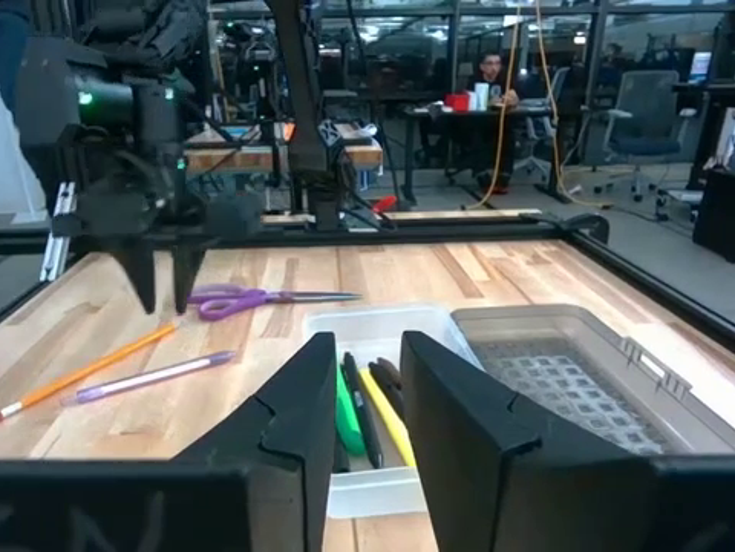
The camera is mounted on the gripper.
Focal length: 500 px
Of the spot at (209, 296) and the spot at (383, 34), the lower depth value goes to the spot at (209, 296).
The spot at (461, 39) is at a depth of 4.01 m.
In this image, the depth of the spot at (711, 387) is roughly 0.42 m.
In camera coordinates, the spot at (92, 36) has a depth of 0.37 m.
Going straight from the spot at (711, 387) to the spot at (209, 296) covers 0.50 m.
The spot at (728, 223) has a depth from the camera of 3.28 m.
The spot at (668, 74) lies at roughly 4.12 m from the camera.
